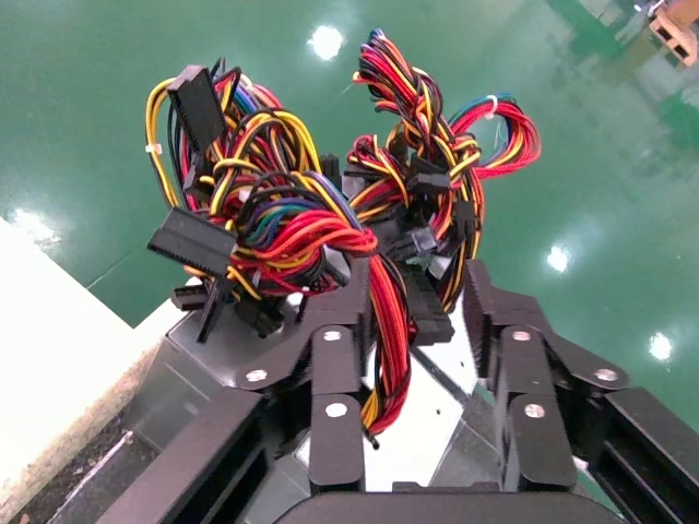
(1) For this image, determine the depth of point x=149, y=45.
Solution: 1.543 metres.
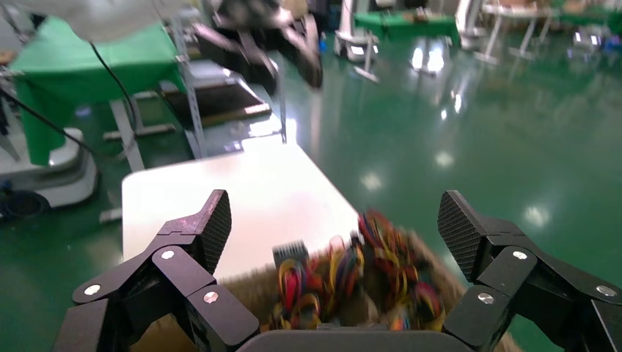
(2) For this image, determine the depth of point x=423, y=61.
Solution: 4.322 metres.
